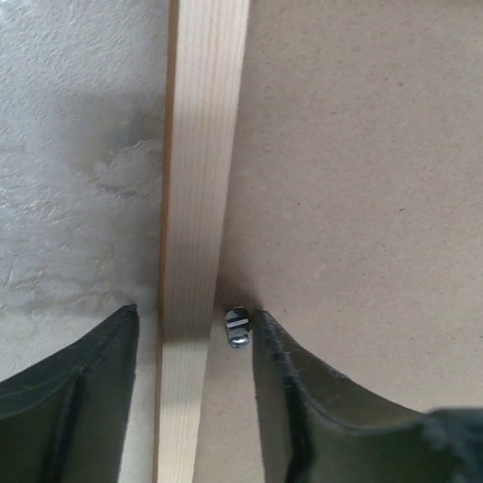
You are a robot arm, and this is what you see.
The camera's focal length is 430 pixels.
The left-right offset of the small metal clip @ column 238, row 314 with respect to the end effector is 15 mm right.
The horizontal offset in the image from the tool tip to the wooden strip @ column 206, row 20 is 5 mm right.
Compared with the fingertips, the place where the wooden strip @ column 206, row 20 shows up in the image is higher.
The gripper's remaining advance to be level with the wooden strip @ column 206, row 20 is 23 mm.
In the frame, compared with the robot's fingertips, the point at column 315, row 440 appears lower.
